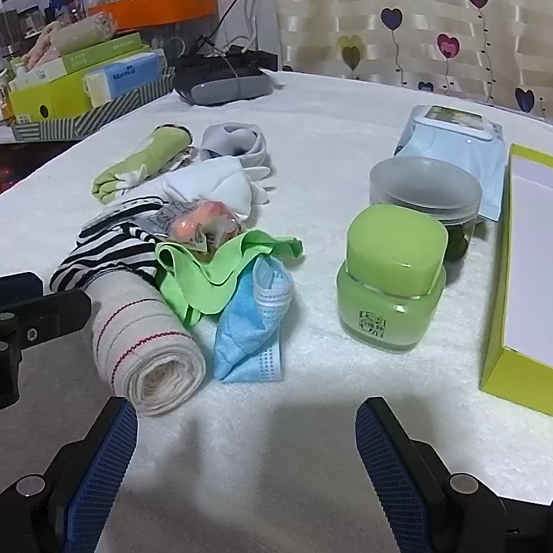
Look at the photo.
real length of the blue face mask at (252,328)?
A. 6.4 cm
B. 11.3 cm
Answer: A.
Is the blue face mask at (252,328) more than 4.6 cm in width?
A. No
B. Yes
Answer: A.
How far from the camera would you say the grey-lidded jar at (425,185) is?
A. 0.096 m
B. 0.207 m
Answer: B.
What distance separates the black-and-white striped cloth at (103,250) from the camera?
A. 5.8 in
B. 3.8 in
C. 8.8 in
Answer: C.
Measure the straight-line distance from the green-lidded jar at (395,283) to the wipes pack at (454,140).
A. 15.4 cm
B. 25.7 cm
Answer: A.
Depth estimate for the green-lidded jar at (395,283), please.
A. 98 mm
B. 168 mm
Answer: B.
